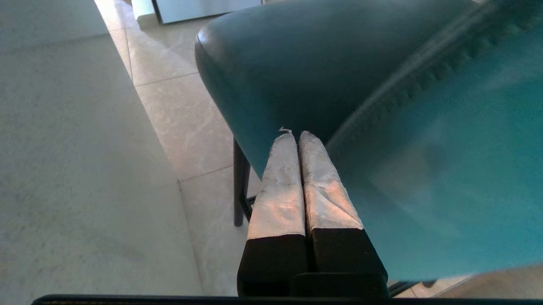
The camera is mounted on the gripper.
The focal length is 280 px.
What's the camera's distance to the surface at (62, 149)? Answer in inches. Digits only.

7.9

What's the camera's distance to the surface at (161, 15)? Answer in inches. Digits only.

60.6

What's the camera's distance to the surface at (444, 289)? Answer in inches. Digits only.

28.4

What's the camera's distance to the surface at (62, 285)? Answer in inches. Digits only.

6.1

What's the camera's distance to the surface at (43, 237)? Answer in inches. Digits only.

5.9

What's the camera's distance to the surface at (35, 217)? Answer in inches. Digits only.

5.8

